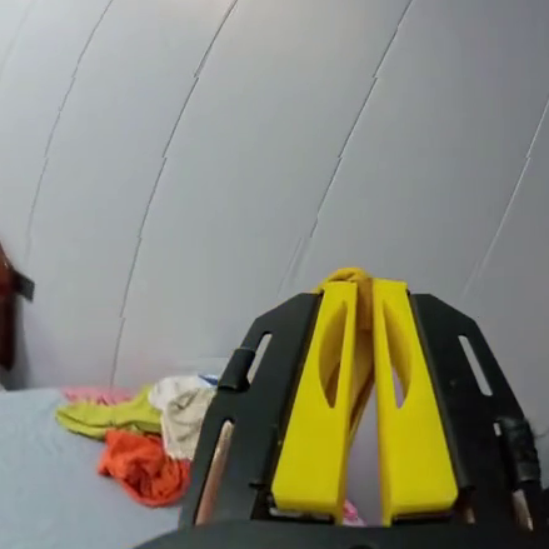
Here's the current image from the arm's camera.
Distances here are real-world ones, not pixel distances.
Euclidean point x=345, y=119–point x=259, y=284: 23.0 in
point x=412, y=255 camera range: 41.0 in
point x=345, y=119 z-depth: 39.9 in
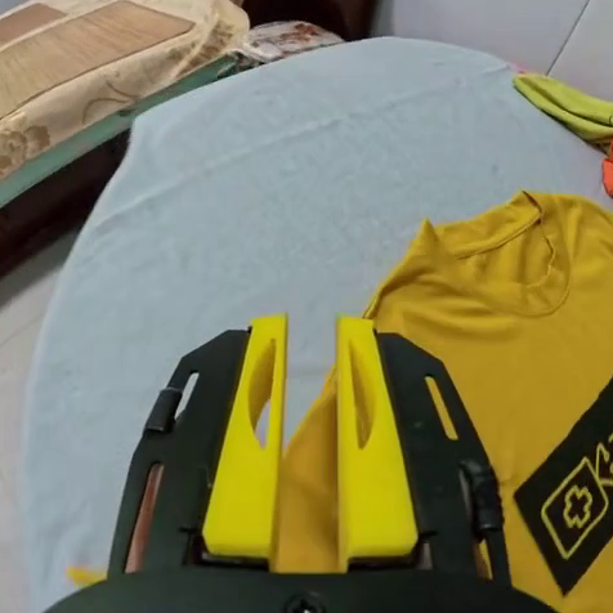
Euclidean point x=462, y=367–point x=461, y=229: 5.4 in
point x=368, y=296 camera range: 11.1 in
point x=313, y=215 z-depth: 12.3 in
